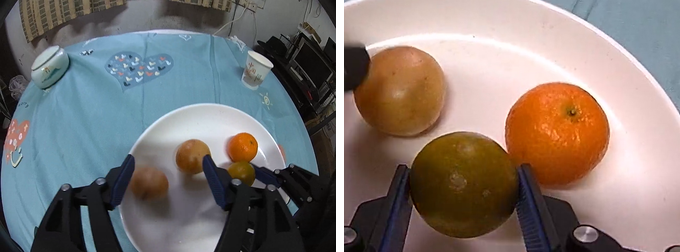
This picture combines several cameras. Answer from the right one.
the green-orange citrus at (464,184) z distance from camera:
0.10 metres
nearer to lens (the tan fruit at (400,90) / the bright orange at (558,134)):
the bright orange
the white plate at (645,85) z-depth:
0.14 metres
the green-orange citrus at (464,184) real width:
0.04 metres
